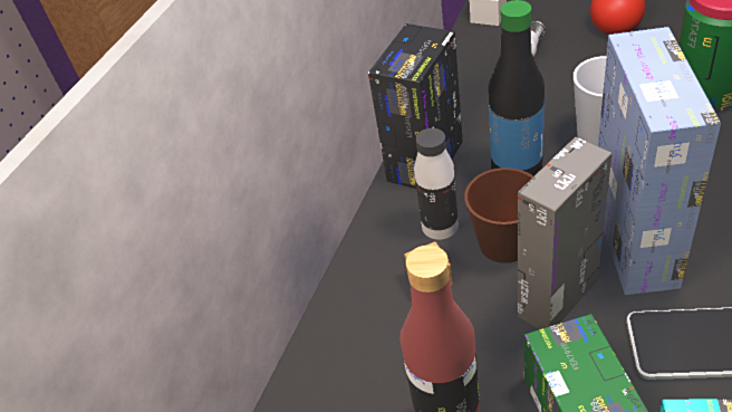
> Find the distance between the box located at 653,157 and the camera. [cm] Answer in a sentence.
From the lens, the box located at 653,157 is about 65.0 centimeters away.
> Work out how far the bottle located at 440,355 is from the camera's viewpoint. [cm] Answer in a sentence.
From the viewpoint of this photo, the bottle located at 440,355 is 59.3 centimeters away.
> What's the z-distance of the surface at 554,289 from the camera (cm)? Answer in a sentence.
The surface at 554,289 has a depth from the camera of 71.7 centimeters.
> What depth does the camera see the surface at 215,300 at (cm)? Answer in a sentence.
The distance between the lens and the surface at 215,300 is 103.9 centimeters.
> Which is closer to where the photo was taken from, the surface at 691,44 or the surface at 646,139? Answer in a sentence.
The surface at 691,44 and the surface at 646,139 differ in depth, and the closer of them is the surface at 646,139.
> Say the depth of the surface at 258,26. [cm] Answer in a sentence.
From the viewpoint of this photo, the surface at 258,26 is 102.5 centimeters away.
